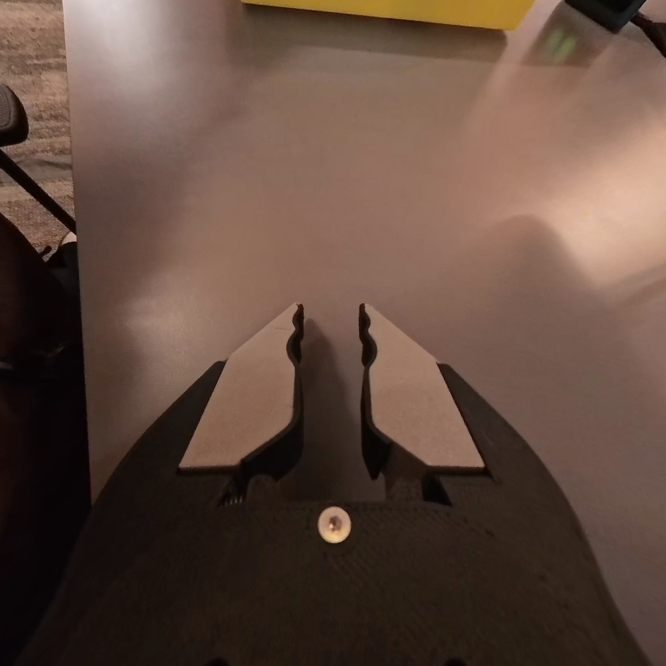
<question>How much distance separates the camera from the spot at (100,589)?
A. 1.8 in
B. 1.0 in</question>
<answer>A.</answer>
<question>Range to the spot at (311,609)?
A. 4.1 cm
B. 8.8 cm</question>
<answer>A.</answer>
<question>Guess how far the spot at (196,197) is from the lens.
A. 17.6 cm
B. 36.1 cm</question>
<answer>A.</answer>
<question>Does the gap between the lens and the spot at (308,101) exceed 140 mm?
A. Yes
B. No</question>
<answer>A.</answer>
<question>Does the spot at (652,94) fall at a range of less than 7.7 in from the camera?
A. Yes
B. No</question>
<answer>B.</answer>
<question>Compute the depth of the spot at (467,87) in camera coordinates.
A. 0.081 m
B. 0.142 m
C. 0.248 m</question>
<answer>C.</answer>
